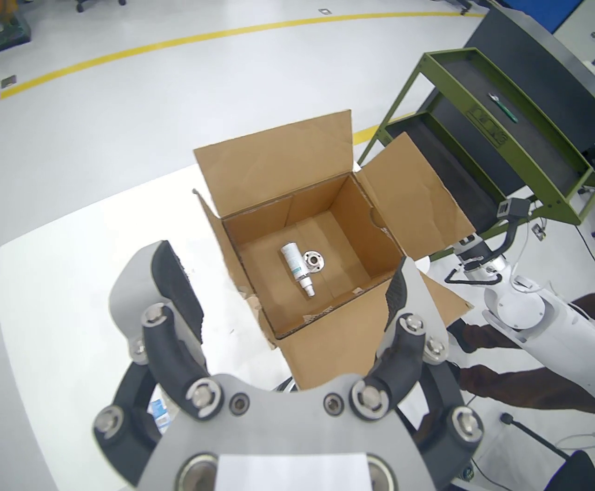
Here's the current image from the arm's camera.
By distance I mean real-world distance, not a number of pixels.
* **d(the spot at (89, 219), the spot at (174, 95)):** 1.4 m
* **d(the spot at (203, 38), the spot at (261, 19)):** 0.7 m
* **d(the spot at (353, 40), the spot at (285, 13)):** 0.7 m
